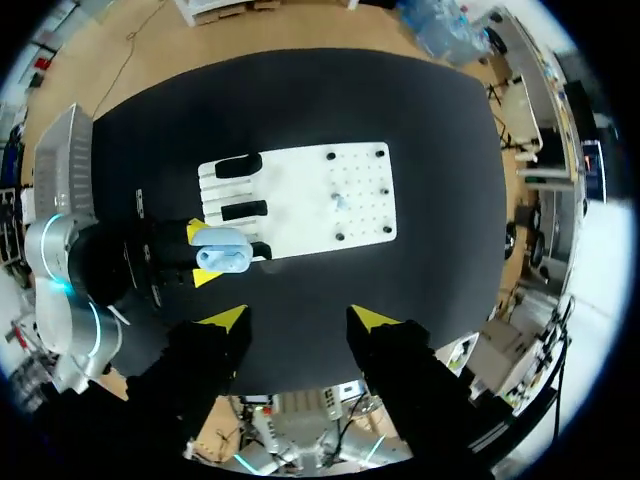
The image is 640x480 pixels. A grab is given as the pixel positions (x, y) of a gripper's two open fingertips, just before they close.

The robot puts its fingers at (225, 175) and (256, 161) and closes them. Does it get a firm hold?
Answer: No

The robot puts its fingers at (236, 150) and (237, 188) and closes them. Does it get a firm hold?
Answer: Yes

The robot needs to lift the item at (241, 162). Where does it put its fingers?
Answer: [[239, 152], [242, 185]]

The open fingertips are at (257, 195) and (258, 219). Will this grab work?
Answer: Yes

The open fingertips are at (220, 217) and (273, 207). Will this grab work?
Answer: Yes

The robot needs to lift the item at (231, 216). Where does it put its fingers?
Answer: [[243, 194], [248, 223]]

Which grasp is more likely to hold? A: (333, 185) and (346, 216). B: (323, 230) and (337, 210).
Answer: A

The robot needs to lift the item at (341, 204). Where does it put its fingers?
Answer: [[327, 206], [348, 198]]

